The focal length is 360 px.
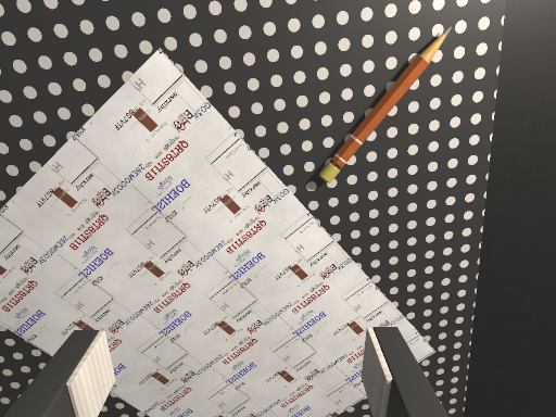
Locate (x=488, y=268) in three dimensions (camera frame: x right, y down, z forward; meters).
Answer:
(0.157, 0.045, 0.268)

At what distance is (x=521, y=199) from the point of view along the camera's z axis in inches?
9.74

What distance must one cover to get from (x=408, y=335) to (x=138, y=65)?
0.875ft

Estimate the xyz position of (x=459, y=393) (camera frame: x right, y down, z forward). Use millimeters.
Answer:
(160, 163, 317)

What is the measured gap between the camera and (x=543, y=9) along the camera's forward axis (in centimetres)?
20.1

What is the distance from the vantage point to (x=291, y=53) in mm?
196

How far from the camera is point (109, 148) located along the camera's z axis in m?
0.207

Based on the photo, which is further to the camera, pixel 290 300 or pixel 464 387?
pixel 464 387

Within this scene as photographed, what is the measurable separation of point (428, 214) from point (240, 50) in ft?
0.522

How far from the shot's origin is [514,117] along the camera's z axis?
0.224 metres

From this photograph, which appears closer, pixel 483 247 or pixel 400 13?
pixel 400 13

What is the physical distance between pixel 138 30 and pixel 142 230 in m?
0.115

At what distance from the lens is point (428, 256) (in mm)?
257

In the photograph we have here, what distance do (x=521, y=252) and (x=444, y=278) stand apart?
60 mm

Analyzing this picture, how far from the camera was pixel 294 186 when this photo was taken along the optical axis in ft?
0.744

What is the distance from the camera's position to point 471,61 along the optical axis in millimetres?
207

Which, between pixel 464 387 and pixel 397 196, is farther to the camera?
pixel 464 387

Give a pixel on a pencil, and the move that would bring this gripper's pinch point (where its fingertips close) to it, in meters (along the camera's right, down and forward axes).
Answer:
[381, 110], offset (0.071, -0.101, 0.092)
